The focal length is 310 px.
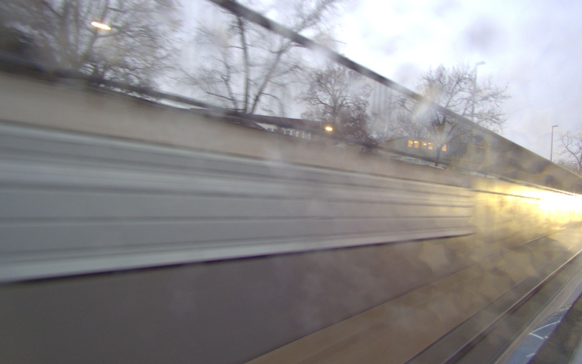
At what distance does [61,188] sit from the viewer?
172cm

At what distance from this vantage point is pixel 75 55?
1.73 metres

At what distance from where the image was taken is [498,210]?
650 centimetres

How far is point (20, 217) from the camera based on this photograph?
160 cm

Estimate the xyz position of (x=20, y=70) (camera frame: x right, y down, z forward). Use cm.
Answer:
(-141, -56, 161)

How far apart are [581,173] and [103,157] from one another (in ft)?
61.7

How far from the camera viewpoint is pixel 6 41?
1603mm

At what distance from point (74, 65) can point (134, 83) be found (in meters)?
0.33

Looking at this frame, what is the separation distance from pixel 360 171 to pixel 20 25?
17.4 m

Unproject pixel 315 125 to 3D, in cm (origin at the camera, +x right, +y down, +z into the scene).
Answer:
(385, -861, 4948)

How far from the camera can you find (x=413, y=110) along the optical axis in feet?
129

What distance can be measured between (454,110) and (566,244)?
31.5 meters

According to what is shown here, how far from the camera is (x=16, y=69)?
63.0 inches

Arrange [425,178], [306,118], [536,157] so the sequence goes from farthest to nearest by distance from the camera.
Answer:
[306,118]
[425,178]
[536,157]

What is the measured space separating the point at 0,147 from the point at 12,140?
0.06 m

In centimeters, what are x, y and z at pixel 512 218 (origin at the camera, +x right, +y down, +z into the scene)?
(488, 76, 697)

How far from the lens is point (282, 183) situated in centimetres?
278

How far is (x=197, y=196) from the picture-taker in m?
2.24

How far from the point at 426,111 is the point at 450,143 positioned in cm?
1131

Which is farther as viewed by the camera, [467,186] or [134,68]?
[467,186]

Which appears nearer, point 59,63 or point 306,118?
point 59,63

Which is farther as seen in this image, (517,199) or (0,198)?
(517,199)

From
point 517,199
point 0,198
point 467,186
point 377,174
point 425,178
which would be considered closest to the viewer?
point 0,198
